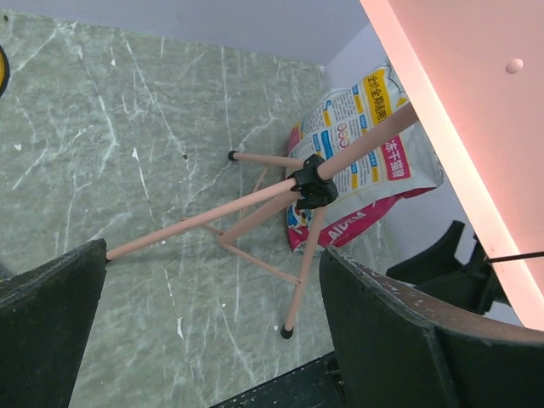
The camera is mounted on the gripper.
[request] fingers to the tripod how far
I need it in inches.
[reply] 11.5
